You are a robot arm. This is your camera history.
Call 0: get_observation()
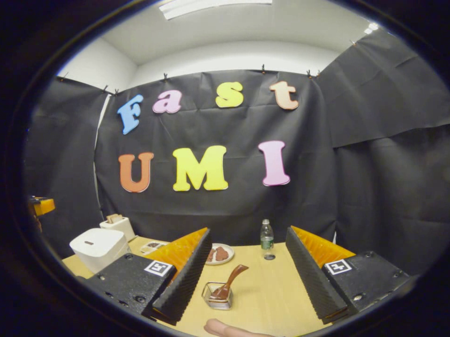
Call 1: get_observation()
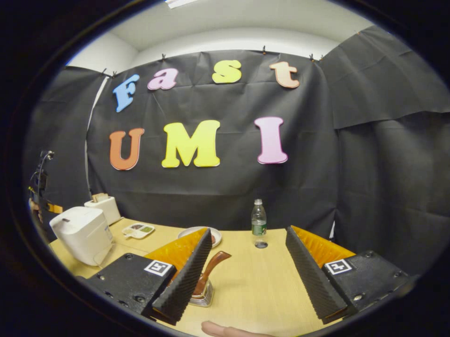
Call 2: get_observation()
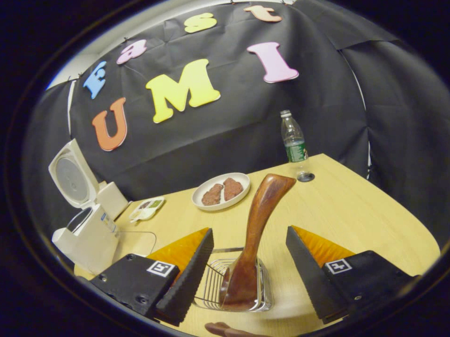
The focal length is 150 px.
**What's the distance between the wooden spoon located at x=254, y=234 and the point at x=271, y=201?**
4 cm

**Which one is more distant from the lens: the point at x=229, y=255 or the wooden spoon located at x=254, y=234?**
The point at x=229, y=255

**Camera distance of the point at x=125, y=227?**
49 cm

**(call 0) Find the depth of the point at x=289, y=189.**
86 cm

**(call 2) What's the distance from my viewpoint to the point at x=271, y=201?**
13 cm

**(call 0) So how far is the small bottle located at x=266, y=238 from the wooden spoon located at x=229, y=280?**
33 cm

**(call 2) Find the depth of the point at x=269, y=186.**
13 cm

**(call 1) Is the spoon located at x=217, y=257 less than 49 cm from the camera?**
Yes

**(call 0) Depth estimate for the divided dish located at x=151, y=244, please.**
75 cm

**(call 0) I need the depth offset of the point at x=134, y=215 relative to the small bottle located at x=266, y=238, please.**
31 cm

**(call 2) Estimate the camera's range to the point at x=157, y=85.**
62 cm

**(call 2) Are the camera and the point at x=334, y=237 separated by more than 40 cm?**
No

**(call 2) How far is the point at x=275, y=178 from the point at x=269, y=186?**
1 cm

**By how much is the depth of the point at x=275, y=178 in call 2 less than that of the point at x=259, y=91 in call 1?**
71 cm

